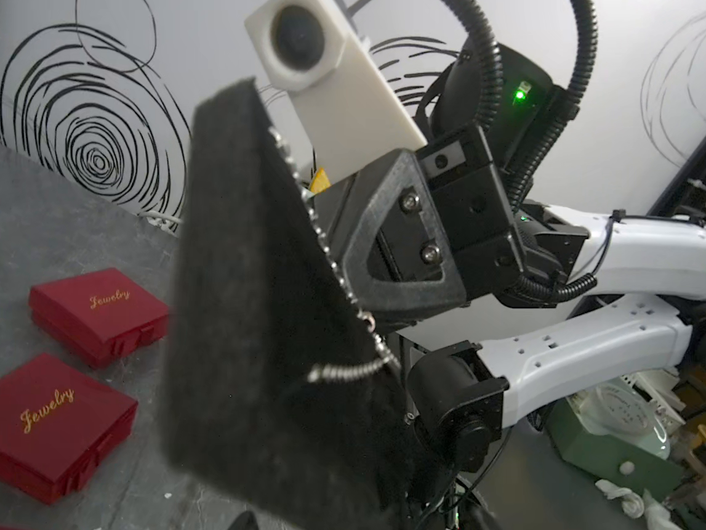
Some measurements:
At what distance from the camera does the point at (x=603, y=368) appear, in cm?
approximately 37.7 centimetres
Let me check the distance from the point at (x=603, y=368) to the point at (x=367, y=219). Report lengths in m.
approximately 0.349 metres
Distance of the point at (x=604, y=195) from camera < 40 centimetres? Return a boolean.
false
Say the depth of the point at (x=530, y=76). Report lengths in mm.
approximately 222 millimetres
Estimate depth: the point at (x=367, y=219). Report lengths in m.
approximately 0.136 metres
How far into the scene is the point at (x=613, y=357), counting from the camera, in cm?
approximately 37.6 centimetres
